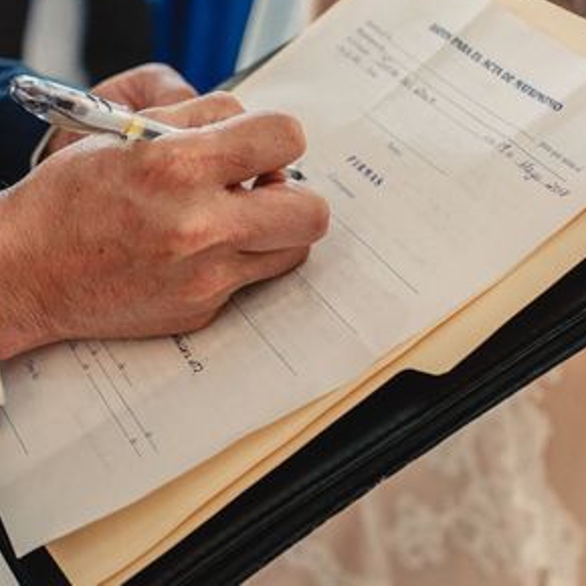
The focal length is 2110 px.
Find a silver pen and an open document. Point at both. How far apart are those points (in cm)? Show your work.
Silver pen: pixel (91, 114), depth ≈ 84.3 cm
Open document: pixel (393, 265), depth ≈ 84.8 cm
Gap across the image ≈ 13.5 cm
Depth gap = 84.8 - 84.3 = 0.5 cm
Distance = sqrt(gap across the image^2 + depth gap^2) = sqrt(13.5^2 + 0.5^2) = 13.5 cm
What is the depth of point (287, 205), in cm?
83.8
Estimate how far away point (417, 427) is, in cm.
81.3
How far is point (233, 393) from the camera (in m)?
0.824
